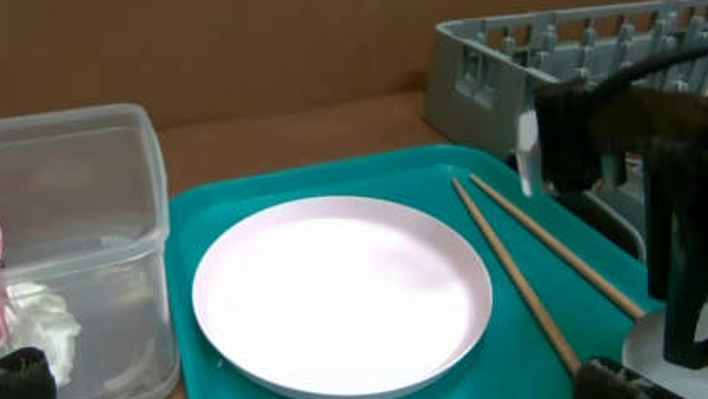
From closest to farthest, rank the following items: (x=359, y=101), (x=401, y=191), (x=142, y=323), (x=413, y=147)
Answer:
1. (x=142, y=323)
2. (x=401, y=191)
3. (x=413, y=147)
4. (x=359, y=101)

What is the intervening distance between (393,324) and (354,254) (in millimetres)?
71

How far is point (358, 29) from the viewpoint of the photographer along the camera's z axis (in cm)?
62.7

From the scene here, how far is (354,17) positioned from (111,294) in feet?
1.52

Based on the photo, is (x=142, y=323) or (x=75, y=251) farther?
(x=75, y=251)

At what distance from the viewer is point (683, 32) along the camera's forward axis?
27.87 inches

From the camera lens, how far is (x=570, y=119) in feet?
0.74

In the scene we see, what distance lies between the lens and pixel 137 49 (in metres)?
0.54

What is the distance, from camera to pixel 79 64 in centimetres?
52.7

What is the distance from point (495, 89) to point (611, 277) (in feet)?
0.66

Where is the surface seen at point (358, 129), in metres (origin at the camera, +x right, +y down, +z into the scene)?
(0.004, -0.077, 0.599)

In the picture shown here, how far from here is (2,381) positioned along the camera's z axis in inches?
3.05

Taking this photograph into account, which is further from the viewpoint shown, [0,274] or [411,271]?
[411,271]

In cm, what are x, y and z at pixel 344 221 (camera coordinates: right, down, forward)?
(-0.8, 1.7, 41.8)

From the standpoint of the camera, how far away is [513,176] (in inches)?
18.76

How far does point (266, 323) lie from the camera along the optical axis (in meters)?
0.34

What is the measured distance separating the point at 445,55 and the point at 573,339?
32.9cm

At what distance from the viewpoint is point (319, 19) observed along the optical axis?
0.60 m

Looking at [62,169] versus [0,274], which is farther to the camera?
[62,169]

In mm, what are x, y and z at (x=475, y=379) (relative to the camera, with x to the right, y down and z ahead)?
(67, 100, 309)

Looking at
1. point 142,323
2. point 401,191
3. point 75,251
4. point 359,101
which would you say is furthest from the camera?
point 359,101

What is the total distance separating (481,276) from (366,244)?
0.287ft

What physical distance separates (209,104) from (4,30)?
0.21 m
